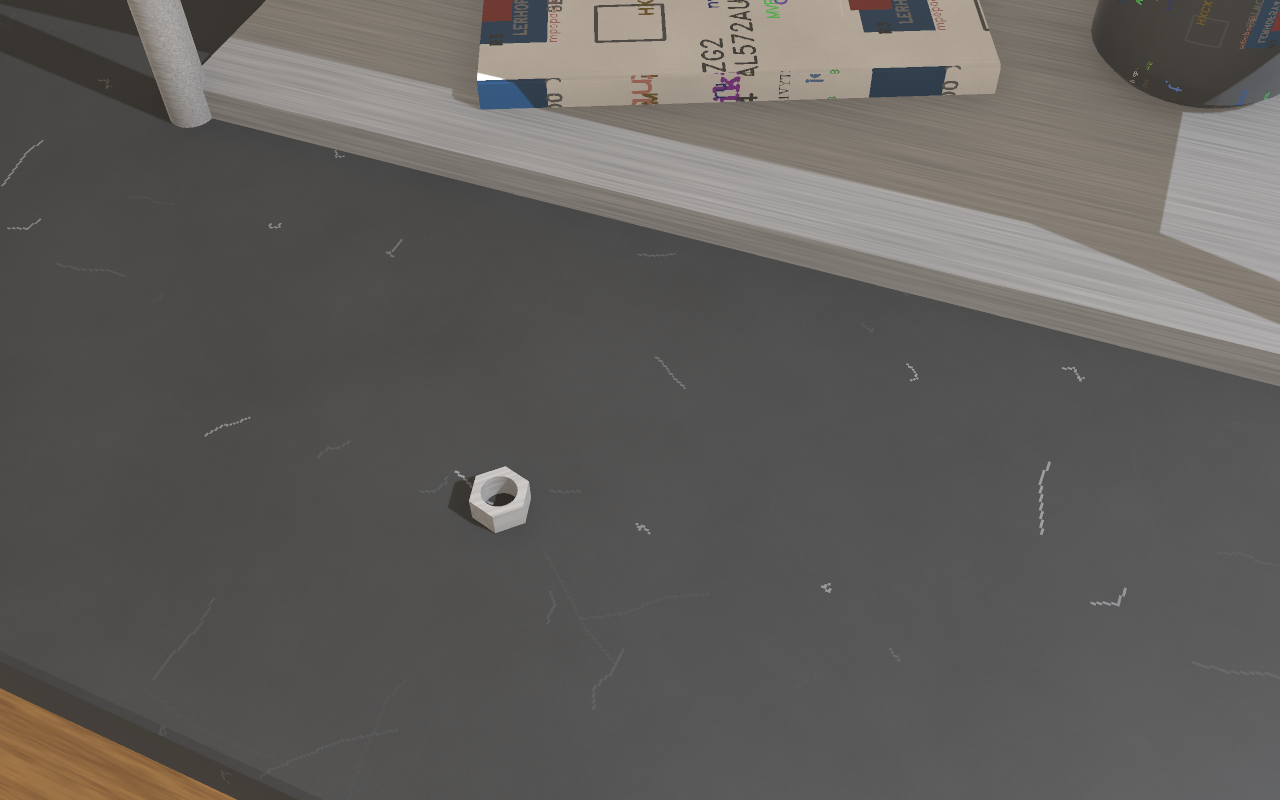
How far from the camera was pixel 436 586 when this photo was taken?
373 millimetres

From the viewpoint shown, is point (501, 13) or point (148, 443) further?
point (501, 13)

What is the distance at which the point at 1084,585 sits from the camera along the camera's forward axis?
0.370 m

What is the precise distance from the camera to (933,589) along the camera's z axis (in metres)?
0.370

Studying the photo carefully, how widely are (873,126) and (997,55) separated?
5.5 centimetres

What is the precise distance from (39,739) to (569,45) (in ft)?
3.135

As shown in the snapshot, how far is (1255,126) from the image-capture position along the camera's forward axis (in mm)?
477

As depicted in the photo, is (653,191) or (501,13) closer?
(653,191)

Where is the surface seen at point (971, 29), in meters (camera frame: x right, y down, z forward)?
(0.126, -0.141, 0.497)

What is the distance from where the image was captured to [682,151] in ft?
1.552

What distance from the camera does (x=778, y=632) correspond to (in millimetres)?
362

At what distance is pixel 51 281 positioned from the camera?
1.492 feet

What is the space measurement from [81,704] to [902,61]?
1.147 ft

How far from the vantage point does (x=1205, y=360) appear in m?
0.419

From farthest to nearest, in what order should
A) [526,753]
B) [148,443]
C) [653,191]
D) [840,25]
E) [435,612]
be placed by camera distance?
[840,25]
[653,191]
[148,443]
[435,612]
[526,753]

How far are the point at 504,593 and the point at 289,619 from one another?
0.198 ft

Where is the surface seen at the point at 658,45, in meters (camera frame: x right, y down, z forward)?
(0.007, -0.134, 0.494)

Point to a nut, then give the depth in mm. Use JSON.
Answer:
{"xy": [497, 486], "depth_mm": 391}
